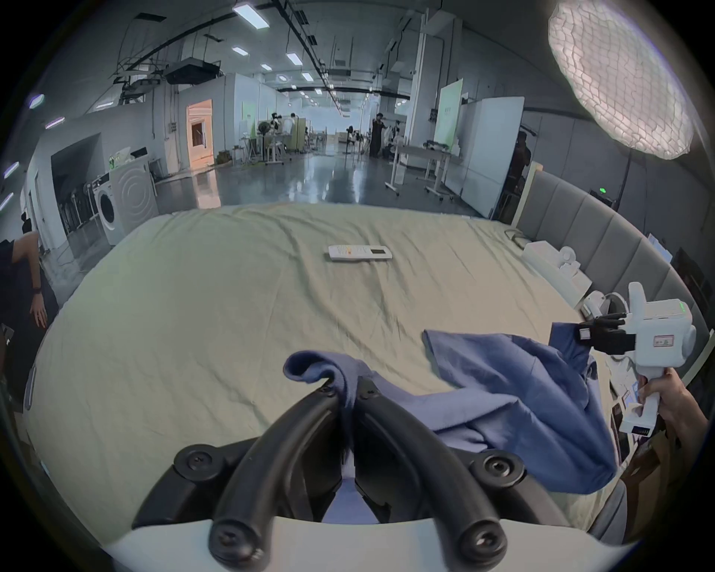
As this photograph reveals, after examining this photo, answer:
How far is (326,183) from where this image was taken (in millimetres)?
3112

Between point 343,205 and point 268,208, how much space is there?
0.30 meters

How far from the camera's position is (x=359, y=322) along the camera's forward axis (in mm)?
357

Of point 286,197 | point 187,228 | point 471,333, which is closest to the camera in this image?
point 471,333

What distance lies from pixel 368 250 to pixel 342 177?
138.67 inches

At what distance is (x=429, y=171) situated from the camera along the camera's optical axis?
13.447 ft

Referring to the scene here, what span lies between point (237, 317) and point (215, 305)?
66mm

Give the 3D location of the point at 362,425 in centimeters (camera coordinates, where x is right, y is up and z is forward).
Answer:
(0.2, -5.6, 7.4)

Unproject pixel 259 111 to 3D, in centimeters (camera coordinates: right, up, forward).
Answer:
(-295.9, 529.4, 445.1)

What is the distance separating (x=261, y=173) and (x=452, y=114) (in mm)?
3827

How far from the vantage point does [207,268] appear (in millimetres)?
429

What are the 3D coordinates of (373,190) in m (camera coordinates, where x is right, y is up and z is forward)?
(0.227, 1.404, 2.884)

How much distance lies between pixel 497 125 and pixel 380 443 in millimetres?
3411

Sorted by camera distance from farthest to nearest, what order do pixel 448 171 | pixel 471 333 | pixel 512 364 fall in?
pixel 448 171 → pixel 471 333 → pixel 512 364

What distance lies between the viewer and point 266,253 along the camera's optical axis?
1.618 feet

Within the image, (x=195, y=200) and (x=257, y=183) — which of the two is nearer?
(x=195, y=200)

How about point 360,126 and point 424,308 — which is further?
point 360,126

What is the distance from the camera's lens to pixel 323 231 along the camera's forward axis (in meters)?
0.61

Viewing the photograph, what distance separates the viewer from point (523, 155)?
8.416ft

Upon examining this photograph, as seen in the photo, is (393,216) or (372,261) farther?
(393,216)

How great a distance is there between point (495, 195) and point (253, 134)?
255.60 inches

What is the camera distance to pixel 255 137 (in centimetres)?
471.0

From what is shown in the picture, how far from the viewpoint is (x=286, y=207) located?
74.3 cm
